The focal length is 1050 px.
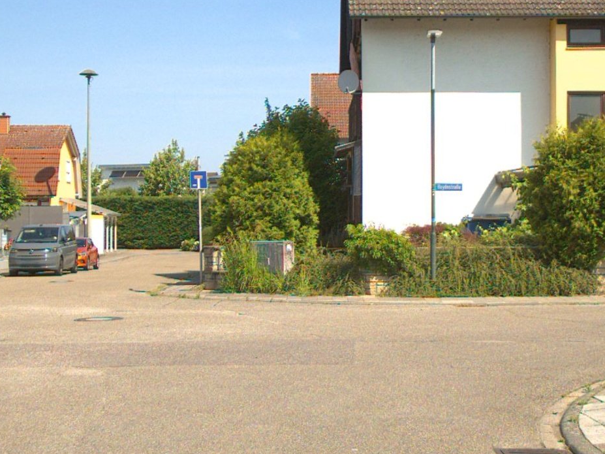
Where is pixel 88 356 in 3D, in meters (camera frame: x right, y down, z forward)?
(-2.48, 1.42, 12.21)

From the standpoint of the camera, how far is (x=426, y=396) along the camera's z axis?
936cm

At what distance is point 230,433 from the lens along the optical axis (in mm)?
7743

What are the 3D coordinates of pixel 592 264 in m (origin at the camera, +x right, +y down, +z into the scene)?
(6.01, 0.74, 21.84)

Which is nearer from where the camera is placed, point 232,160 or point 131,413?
point 131,413

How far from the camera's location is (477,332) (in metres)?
14.3

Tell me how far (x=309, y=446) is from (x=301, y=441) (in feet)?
0.54

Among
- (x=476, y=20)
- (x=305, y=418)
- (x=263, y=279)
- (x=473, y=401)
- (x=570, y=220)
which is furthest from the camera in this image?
(x=476, y=20)

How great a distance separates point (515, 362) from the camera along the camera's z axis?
11.4 metres

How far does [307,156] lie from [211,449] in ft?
93.3

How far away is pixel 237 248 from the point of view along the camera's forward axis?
2948 centimetres

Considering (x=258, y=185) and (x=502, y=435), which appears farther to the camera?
(x=258, y=185)

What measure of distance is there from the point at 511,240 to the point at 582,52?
6.33 meters

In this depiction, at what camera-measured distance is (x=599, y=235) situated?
70.9 feet

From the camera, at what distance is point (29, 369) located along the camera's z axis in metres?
11.3

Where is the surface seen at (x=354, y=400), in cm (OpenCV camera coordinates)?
(45, 144, 921)

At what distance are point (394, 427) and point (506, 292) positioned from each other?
45.6 ft

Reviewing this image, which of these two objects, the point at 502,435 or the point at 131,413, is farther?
the point at 131,413

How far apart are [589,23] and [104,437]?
23.4 metres

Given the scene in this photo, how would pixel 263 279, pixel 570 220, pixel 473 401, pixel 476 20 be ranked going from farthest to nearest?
pixel 476 20
pixel 263 279
pixel 570 220
pixel 473 401

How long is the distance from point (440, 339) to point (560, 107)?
52.4 ft

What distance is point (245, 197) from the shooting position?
1143 inches

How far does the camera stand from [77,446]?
24.1 ft
